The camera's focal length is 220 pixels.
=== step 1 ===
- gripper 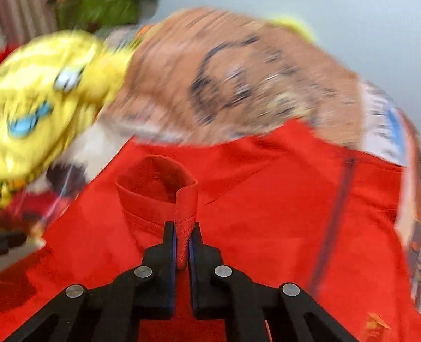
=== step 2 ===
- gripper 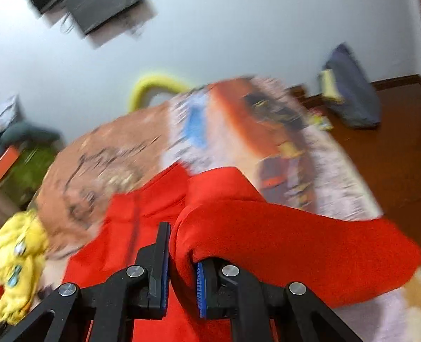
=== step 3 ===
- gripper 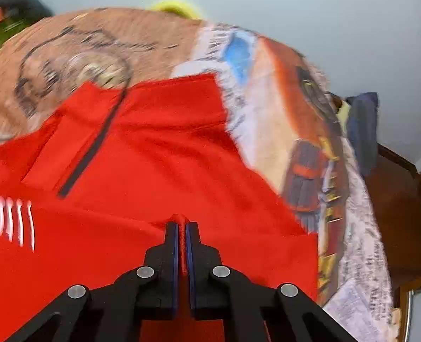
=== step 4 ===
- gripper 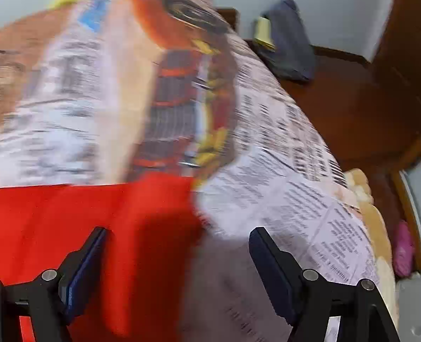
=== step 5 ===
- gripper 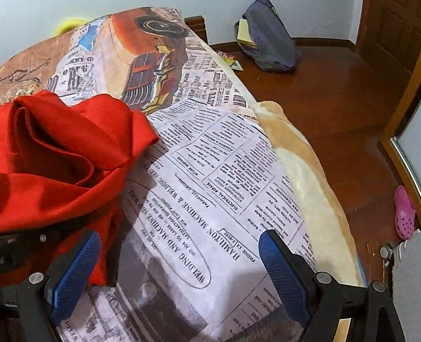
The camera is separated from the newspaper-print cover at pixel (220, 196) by 18.4 centimetres.
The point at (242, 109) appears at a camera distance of 26.8 centimetres.
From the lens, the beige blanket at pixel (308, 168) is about 22.8 centimetres away.
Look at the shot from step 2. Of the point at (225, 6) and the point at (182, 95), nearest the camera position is the point at (182, 95).
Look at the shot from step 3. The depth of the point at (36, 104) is 28.0 centimetres.
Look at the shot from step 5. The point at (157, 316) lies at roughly 13.0 centimetres from the camera.
